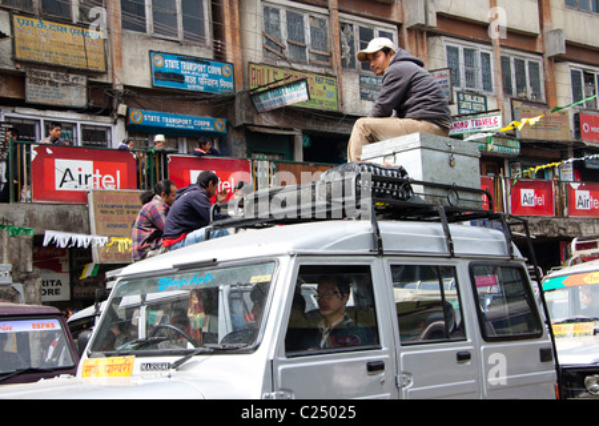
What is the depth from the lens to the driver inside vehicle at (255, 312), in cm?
338.3
